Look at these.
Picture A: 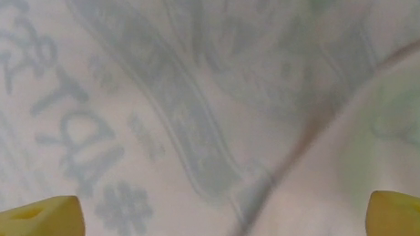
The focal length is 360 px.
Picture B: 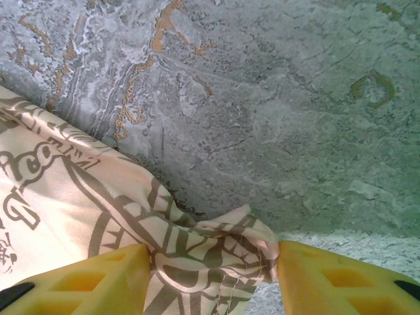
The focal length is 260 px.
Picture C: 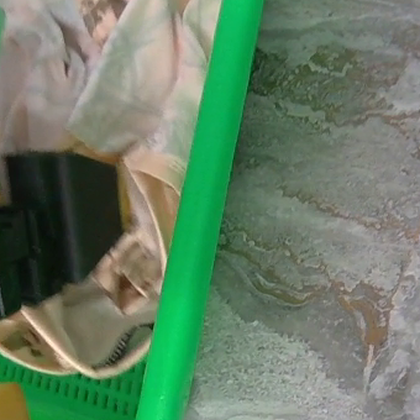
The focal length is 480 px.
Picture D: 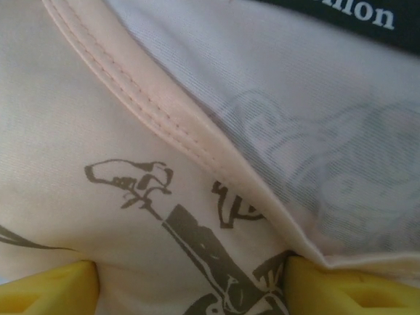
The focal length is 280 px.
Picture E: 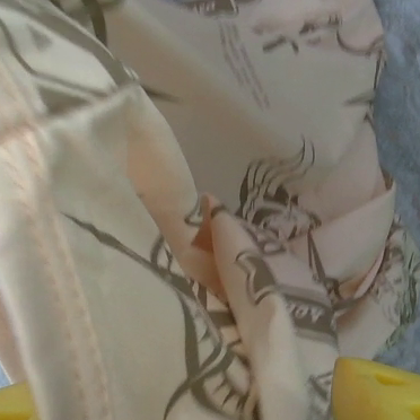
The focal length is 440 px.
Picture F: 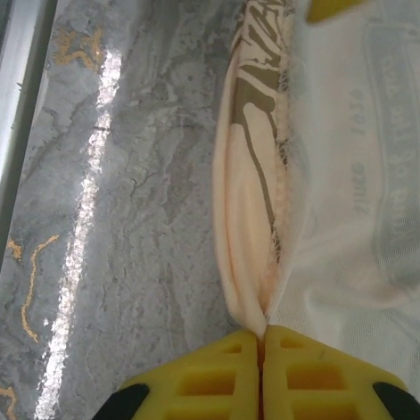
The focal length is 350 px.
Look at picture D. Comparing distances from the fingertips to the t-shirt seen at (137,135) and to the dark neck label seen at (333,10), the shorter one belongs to the t-shirt.
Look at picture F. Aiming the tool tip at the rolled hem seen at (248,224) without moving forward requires 3 millimeters to the left and 27 millimeters up.
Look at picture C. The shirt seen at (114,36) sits 201 millimeters from the gripper's fingertips.
